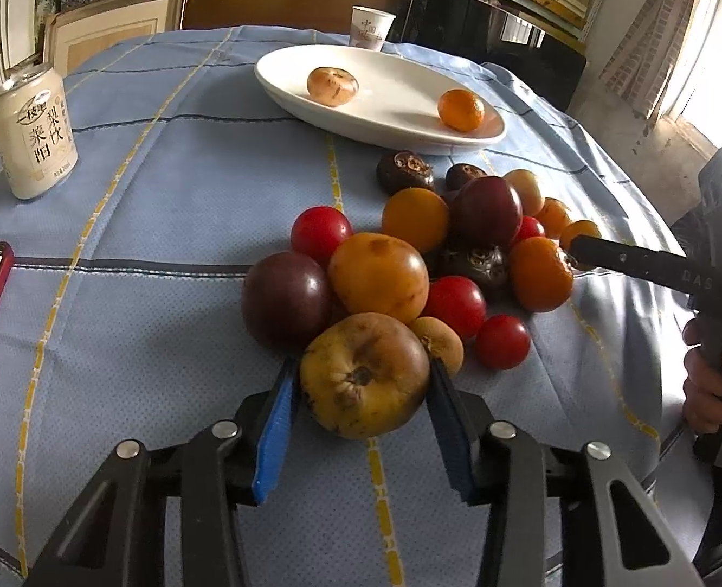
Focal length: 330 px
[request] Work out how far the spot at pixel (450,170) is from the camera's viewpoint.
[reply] about 23.3cm
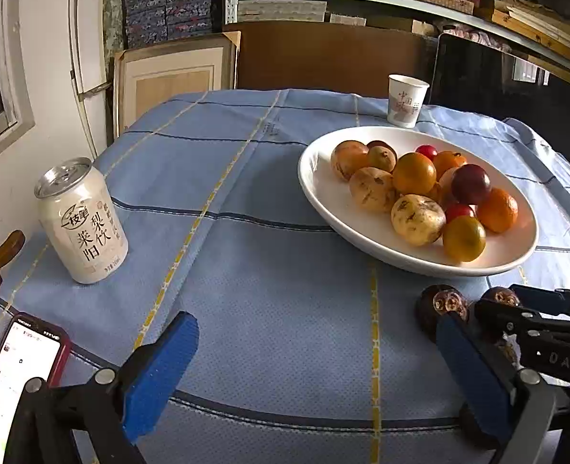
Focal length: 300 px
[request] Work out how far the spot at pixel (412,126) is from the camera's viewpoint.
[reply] about 46.6cm
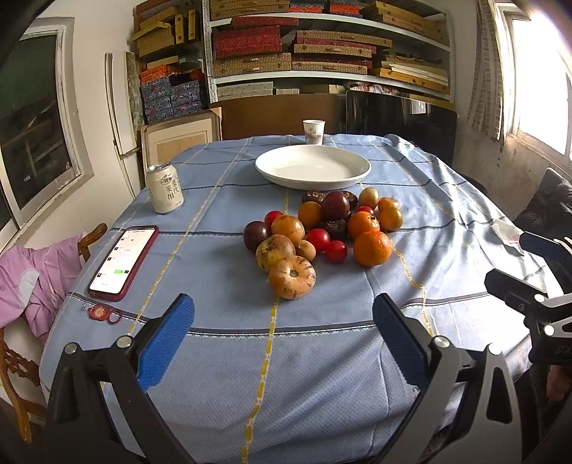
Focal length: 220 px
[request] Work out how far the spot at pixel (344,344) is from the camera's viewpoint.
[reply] about 16.6cm
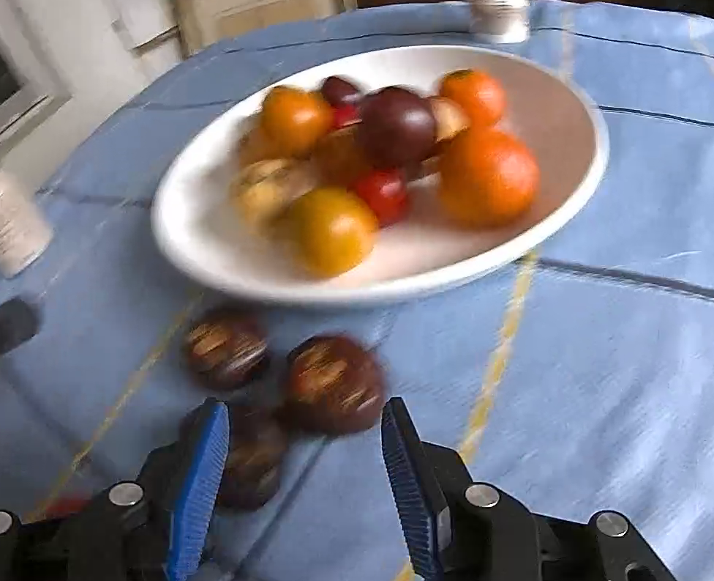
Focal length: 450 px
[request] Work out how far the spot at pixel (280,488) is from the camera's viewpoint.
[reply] about 15.3cm
